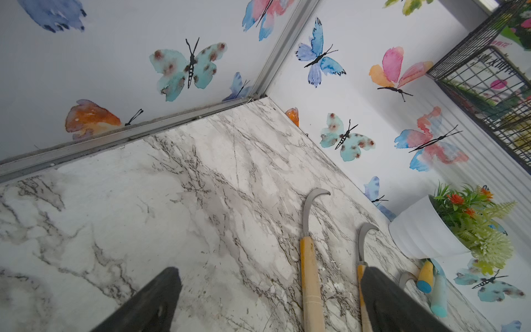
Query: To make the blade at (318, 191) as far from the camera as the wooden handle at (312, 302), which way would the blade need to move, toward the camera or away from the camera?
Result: Toward the camera
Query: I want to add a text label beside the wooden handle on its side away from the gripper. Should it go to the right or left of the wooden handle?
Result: Right
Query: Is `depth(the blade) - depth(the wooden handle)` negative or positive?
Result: Positive
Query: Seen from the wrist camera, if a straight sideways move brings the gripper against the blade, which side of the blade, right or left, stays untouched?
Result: Right
